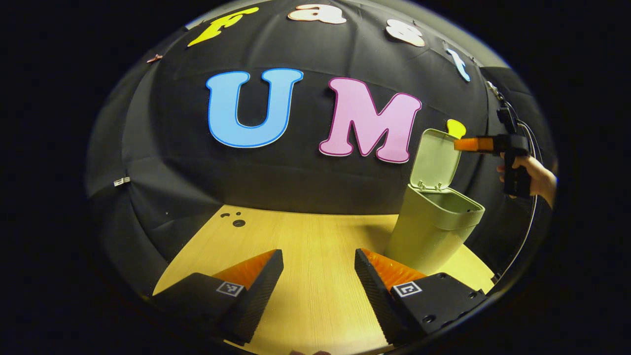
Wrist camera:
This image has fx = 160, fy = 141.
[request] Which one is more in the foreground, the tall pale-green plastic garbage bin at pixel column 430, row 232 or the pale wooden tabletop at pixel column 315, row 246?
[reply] The tall pale-green plastic garbage bin.
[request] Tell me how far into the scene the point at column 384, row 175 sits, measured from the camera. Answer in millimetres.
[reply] 569 mm.
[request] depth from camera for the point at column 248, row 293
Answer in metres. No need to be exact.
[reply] 0.06 m.
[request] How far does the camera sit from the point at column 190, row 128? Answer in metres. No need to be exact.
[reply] 0.40 m.
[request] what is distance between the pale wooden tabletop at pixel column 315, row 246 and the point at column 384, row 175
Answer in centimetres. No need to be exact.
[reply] 39 cm.
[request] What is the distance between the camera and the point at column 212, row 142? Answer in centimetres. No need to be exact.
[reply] 45 cm.
